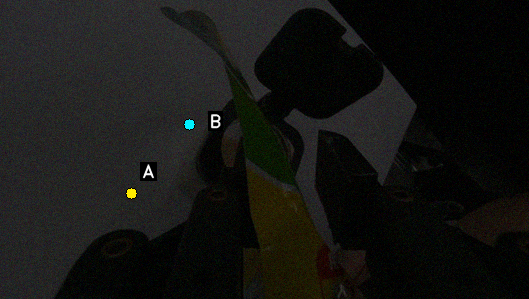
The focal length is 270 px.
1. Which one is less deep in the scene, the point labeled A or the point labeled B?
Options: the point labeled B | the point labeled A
the point labeled A
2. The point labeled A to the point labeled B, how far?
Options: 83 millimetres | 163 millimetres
83 millimetres
